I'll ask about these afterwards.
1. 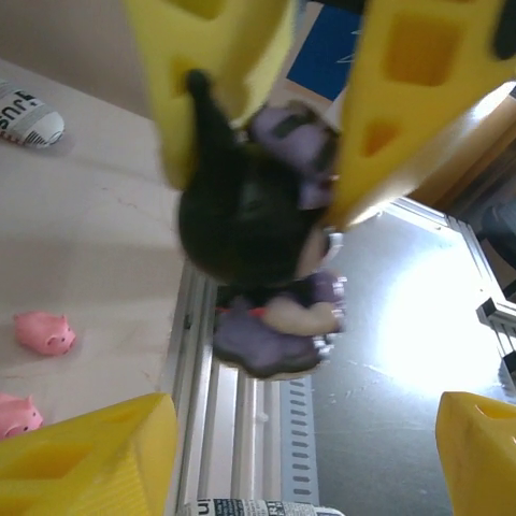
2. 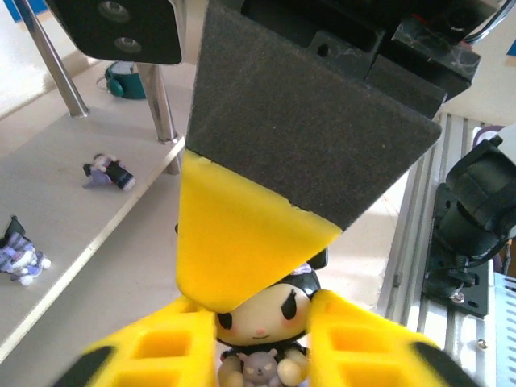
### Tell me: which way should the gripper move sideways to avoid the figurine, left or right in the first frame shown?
Right.

